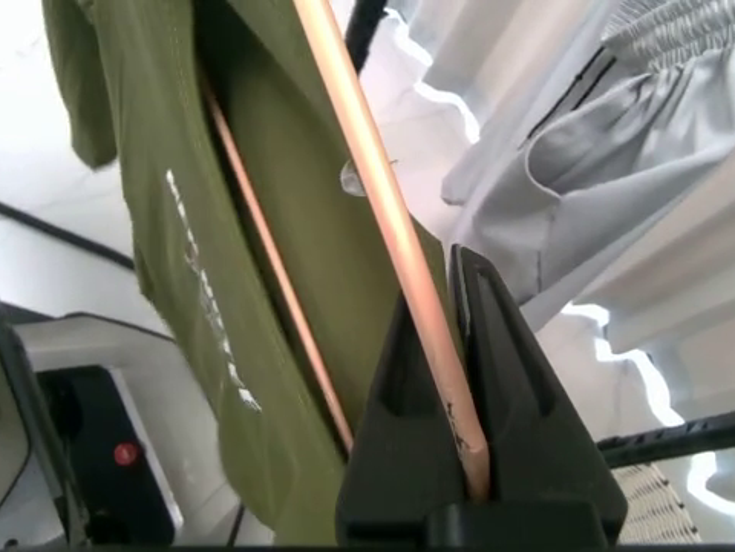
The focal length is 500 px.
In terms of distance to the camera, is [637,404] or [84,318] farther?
[637,404]

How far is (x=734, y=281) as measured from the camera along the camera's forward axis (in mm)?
1026

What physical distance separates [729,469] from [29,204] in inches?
70.74

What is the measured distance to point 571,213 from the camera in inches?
15.70

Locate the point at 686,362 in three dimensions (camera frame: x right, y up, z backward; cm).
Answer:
(85.3, -23.1, -124.4)

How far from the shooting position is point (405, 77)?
161.6 cm

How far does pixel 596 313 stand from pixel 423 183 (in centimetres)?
63.5

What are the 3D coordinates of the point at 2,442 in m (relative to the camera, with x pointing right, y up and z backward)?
(-0.211, -0.097, -0.301)

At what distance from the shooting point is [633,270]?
123.0 cm

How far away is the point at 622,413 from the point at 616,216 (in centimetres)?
113.0

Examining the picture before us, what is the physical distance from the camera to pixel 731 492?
1249 millimetres

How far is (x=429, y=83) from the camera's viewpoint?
161.7cm

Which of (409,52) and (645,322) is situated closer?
(645,322)

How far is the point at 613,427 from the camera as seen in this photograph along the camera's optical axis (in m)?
1.26

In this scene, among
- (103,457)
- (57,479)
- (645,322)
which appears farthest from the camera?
(645,322)

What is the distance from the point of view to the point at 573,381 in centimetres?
128.4

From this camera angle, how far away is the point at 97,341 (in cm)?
75.7

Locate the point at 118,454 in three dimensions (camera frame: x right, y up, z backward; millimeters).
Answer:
(-333, -241, -689)

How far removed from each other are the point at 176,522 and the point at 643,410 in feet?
3.94

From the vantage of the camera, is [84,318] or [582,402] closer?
[84,318]

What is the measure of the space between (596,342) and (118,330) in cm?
119.0

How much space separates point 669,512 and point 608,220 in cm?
58.3

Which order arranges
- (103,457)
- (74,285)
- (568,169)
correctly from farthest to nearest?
(74,285) → (103,457) → (568,169)
